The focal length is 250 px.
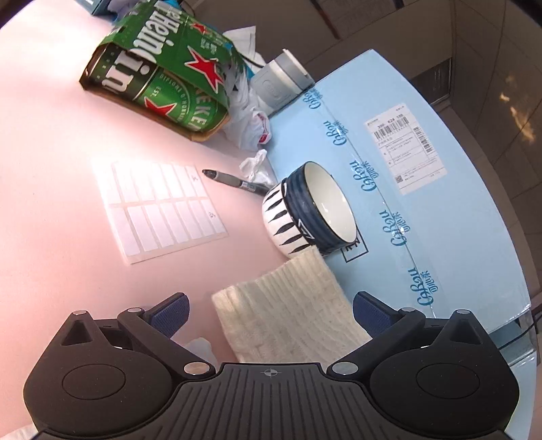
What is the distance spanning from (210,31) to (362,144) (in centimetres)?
26.8

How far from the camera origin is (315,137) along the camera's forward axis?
1.254 feet

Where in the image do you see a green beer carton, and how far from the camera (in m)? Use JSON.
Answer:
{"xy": [163, 68], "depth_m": 0.180}

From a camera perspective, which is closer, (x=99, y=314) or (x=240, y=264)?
(x=99, y=314)

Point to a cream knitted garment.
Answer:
[288, 311]

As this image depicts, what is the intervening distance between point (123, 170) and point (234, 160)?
0.172m

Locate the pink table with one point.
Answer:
(51, 203)

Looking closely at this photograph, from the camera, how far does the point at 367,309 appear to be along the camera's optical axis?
4.75 inches

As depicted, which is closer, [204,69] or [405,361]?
[405,361]

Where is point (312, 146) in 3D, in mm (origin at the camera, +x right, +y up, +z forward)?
(65, 139, 384)

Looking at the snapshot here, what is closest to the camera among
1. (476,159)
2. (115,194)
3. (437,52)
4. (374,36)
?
(115,194)

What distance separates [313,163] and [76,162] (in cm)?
26.2

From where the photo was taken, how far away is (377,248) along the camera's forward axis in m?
0.320

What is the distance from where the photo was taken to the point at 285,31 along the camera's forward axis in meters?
1.407

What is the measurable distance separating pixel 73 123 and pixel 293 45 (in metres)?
1.997

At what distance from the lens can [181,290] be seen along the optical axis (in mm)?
174

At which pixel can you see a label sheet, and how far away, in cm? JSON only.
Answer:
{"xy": [159, 206], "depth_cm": 18.9}

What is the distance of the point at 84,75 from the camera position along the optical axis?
15.1 cm

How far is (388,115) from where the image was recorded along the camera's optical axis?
321mm

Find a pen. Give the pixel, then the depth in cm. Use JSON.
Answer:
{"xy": [234, 179], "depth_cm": 28.7}

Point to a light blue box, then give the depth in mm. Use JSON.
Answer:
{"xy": [423, 203], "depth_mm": 288}

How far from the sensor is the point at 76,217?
124 millimetres

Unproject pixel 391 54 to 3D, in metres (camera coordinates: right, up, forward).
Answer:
(1.179, 1.757, 1.810)
